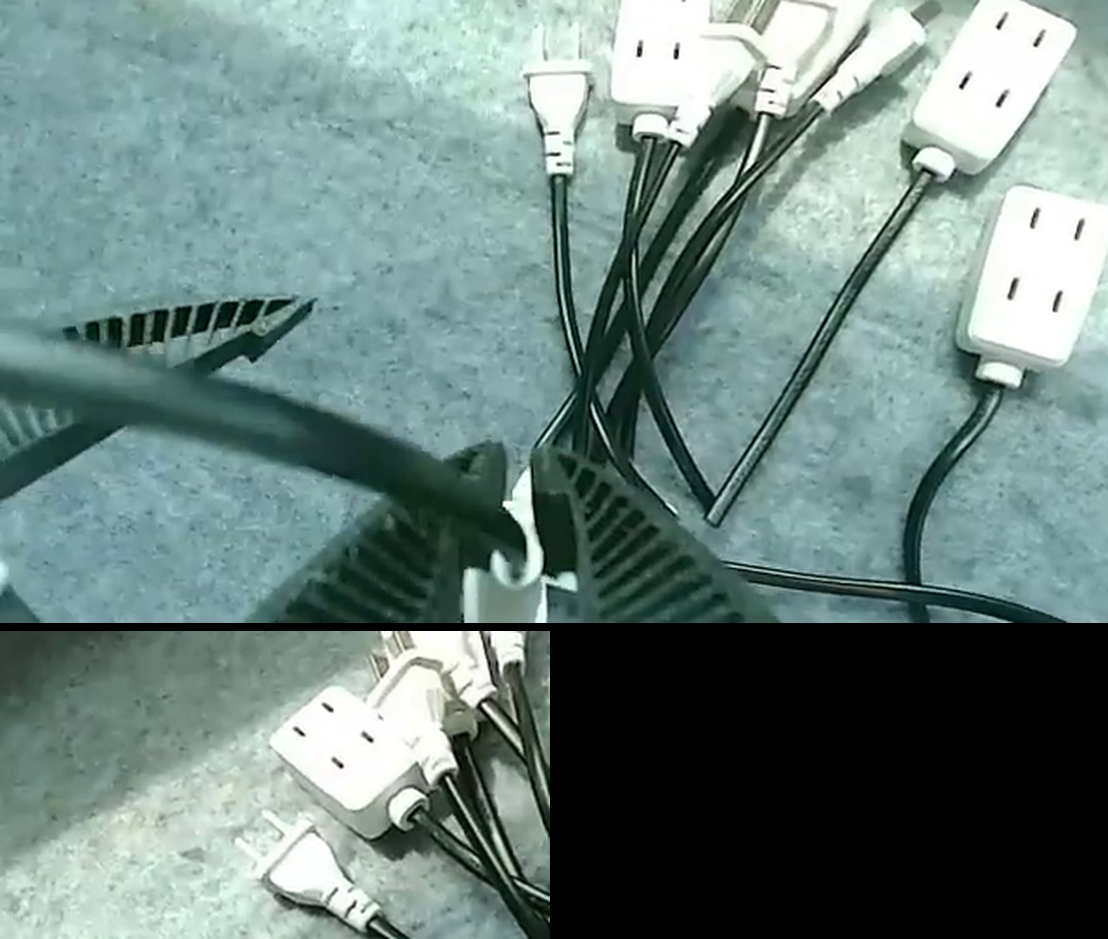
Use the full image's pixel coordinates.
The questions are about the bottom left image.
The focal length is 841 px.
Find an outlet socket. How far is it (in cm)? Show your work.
Location: (349, 758)
Edge pixels: (318, 802), (398, 721)
Size in pixels = √((398 - 318)² + (802 - 721)²) = 114 px
True size ≈ 3.4 cm
Depth = focal length · true size / size in pixels = 841 · 3.4 / 114 = 25.1 cm
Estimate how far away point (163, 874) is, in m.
0.278
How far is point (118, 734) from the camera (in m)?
0.318
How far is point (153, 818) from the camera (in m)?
0.292
